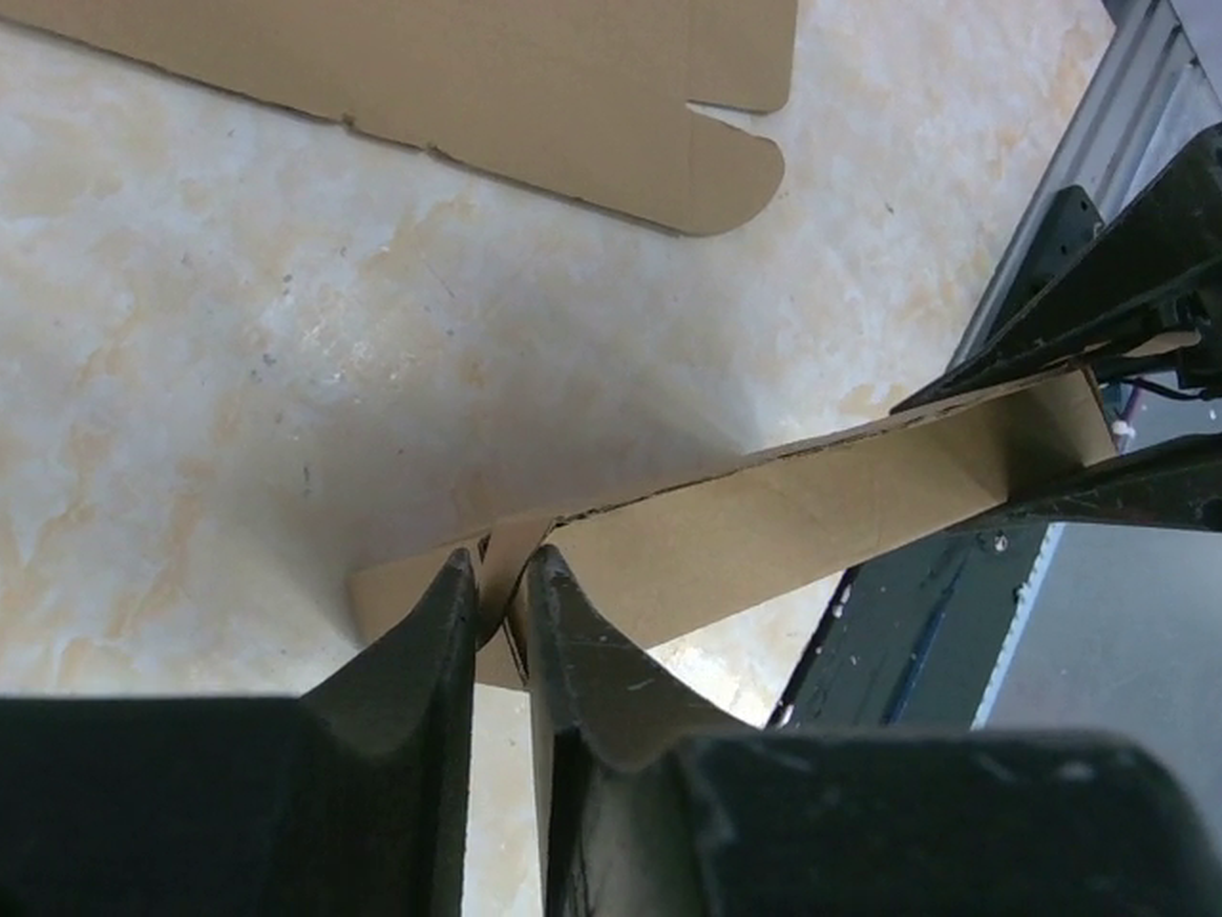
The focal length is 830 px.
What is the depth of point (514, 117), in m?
0.316
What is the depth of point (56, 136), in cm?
24.2
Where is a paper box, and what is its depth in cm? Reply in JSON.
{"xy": [686, 553], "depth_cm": 17.0}
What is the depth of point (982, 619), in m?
0.438
